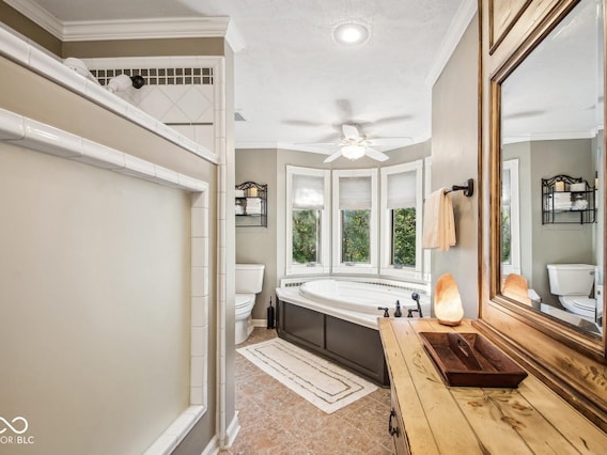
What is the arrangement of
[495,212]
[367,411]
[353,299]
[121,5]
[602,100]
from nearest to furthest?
[602,100], [495,212], [121,5], [367,411], [353,299]

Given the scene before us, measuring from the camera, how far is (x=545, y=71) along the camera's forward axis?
0.91 m

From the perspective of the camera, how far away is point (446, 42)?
5.98 feet

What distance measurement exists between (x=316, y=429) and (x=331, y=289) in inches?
84.1

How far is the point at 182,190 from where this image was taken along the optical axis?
1.48 metres

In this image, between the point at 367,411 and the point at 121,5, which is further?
the point at 367,411

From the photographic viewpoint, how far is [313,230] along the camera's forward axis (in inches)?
174

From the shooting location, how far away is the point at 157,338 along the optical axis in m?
1.27

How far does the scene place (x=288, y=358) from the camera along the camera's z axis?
3014mm

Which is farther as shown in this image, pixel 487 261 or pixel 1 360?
pixel 487 261

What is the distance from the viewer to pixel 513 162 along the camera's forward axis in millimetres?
1077

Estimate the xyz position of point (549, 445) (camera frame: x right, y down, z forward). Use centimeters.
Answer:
(51, 45, 57)

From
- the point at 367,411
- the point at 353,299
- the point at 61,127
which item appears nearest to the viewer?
the point at 61,127

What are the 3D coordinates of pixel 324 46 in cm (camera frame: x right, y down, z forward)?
(15, -124, 197)

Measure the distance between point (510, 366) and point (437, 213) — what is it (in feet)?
3.40

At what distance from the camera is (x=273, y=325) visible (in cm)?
396

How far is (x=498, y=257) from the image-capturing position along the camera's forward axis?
1154 mm

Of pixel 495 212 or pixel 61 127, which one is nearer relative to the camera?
pixel 61 127

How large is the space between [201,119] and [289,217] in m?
2.45

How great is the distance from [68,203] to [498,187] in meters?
1.53

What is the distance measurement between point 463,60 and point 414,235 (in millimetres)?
2631

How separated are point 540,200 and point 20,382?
1587 mm

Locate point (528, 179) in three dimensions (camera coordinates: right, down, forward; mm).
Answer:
(801, -168, 993)
